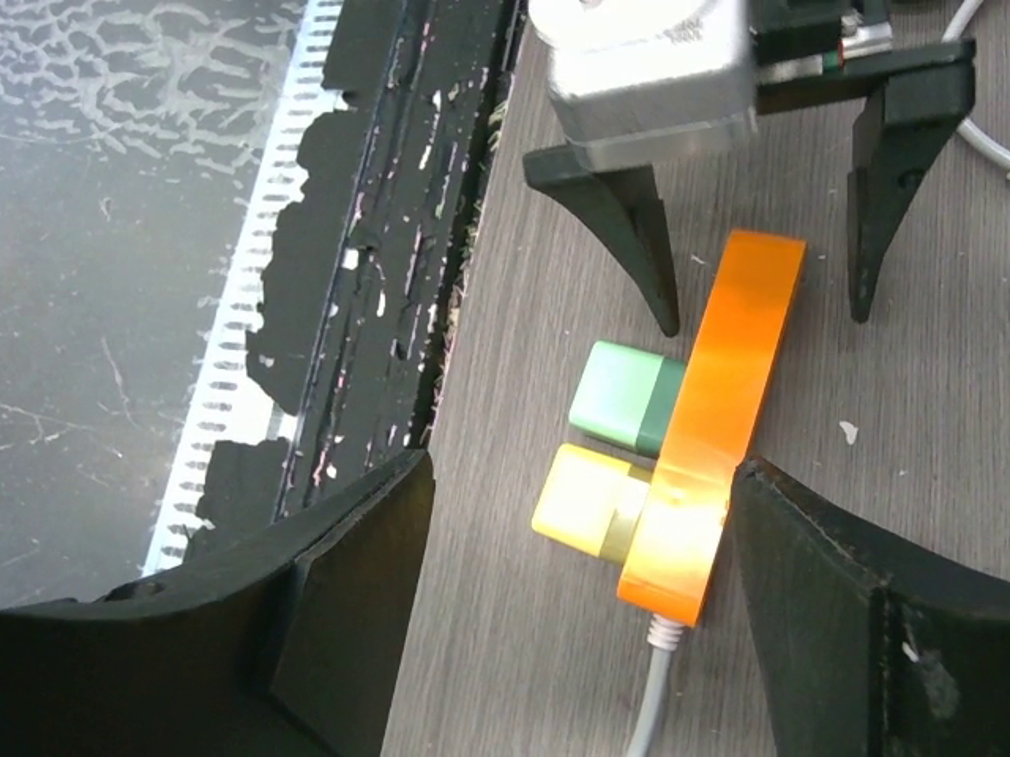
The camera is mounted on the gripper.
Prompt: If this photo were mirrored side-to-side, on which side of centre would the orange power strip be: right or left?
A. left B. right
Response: A. left

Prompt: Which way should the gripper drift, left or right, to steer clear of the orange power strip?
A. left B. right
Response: A. left

